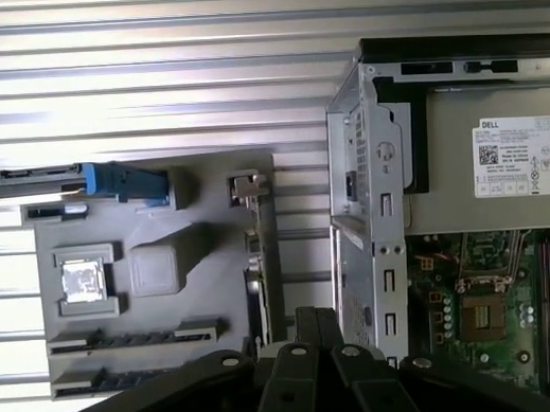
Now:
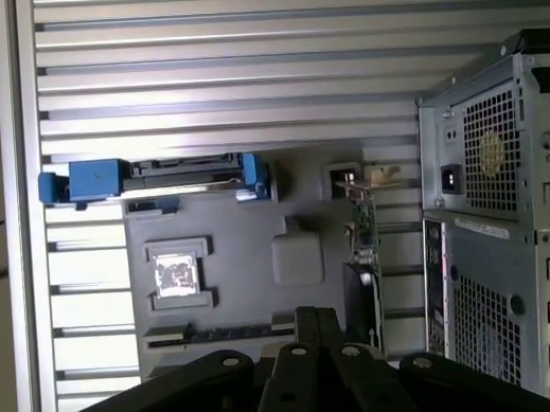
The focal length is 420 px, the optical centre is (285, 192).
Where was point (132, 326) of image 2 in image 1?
[42, 332]
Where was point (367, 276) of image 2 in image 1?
[255, 284]
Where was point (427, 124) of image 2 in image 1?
[336, 130]
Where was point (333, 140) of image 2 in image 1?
[242, 146]
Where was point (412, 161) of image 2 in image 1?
[324, 167]
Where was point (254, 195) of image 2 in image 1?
[153, 202]
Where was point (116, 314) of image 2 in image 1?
[26, 319]
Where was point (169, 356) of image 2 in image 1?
[78, 361]
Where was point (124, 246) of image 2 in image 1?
[34, 251]
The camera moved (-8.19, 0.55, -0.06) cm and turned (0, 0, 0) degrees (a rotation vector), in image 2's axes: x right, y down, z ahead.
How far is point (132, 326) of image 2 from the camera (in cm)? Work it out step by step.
In image 1: (42, 332)
Lens distortion: small
Without the rotation = (42, 332) rotated by (0, 0, 0) degrees = (42, 332)
Disparity in x = 42 - 132 = -90 px
Pixels from centre = 42 - 285 = -243 px
Depth = (focal length × move right - pixels from centre × move ahead) / disparity = (420 × (-8.19) - (-243) × (-0.06)) / (-90) = (-3439.8 - 14.58) / (-90) = -3454.38 / (-90) = 38.4 cm
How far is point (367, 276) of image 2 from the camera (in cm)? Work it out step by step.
In image 1: (255, 284)
Lens distortion: small
Without the rotation = (255, 284) rotated by (0, 0, 0) degrees = (255, 284)
Disparity in x = 255 - 367 = -112 px
Pixels from centre = 255 - 285 = -30 px
Depth = (focal length × move right - pixels from centre × move ahead) / disparity = (420 × (-8.19) - (-30) × (-0.06)) / (-112) = (-3439.8 - 1.8) / (-112) = -3441.6 / (-112) = 30.7 cm
